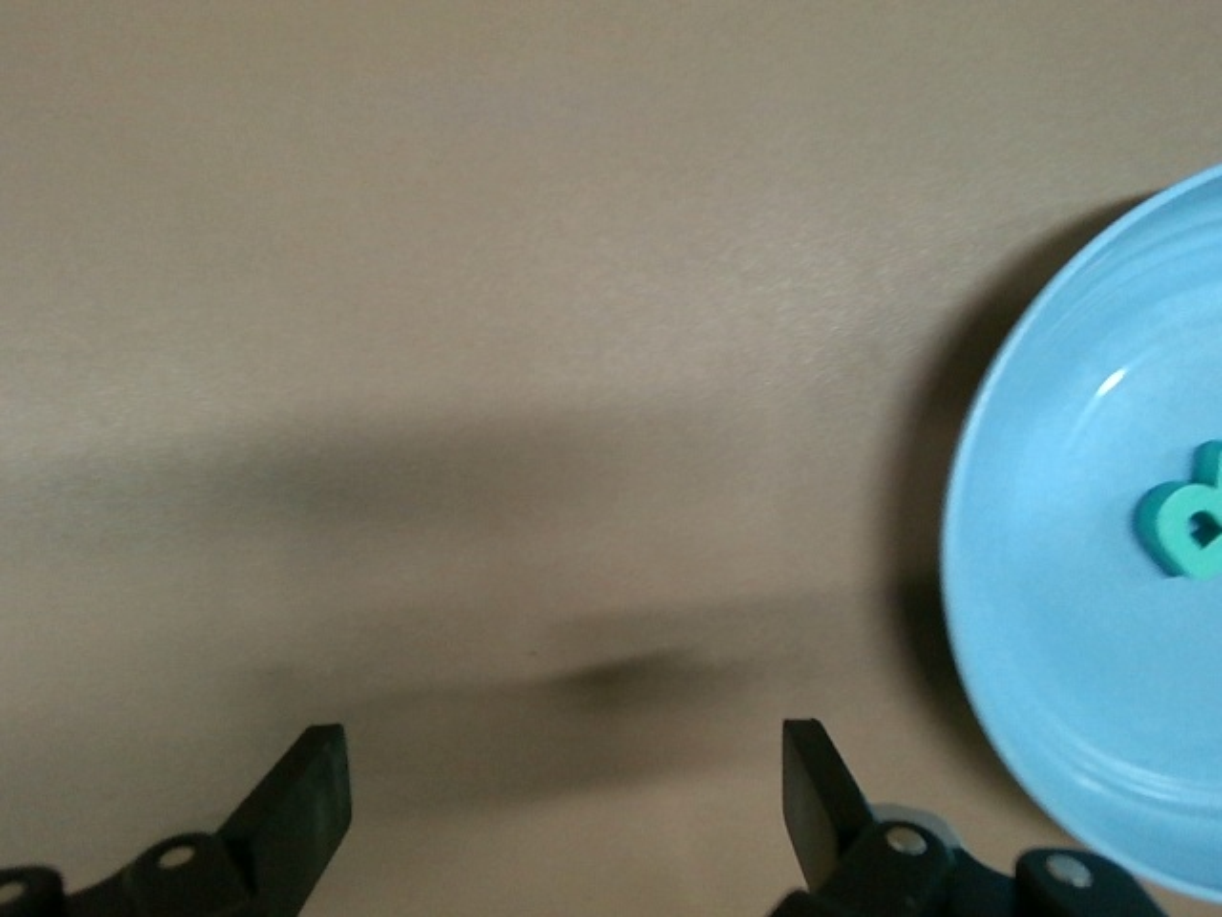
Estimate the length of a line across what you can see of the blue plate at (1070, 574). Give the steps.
Actual size ≈ 14.8 cm
Edge pixels: (1080, 251), (1080, 839)
Size in the image = 839 - 251 = 588 px
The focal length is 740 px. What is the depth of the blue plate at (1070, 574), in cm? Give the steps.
Distance from the camera = focal length · actual size / size in the image = 740 · 14.8 / 588 = 18.6 cm
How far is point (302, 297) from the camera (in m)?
0.198
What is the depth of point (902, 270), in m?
0.200
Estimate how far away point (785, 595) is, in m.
0.208
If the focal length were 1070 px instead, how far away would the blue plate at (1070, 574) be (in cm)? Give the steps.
Distance from the camera = focal length · actual size / size in the image = 1070 · 14.8 / 588 = 26.9 cm
